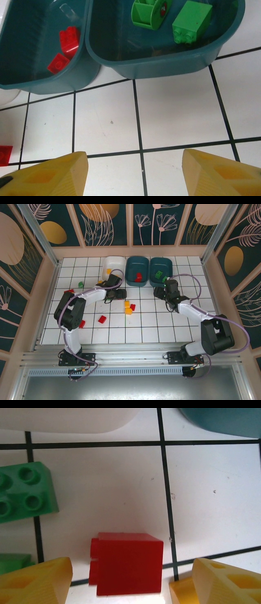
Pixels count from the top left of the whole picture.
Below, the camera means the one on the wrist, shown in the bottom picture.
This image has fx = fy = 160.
1. Which of the green lego seen at (24, 491) or the red lego seen at (129, 563) is nearest the gripper's fingertips?
the red lego
